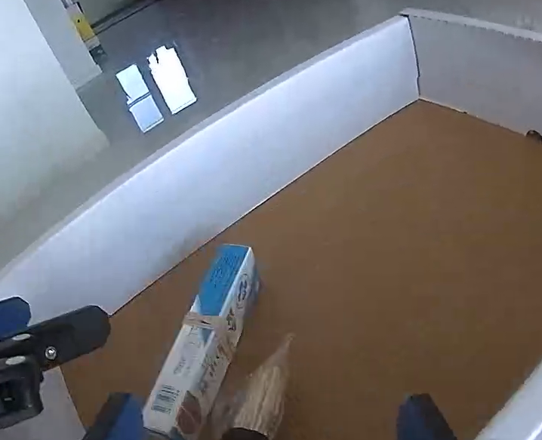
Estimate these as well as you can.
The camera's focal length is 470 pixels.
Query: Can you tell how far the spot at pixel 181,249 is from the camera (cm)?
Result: Around 38.9 centimeters.
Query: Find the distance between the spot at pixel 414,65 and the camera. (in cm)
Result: Around 45.8 centimeters.
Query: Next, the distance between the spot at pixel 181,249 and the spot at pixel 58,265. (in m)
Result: Around 0.106 meters.
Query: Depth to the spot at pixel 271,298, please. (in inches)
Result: Around 13.1 inches.
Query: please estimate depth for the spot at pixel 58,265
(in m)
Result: Around 0.330 meters.
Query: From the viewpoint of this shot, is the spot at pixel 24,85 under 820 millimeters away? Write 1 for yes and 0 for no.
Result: 0
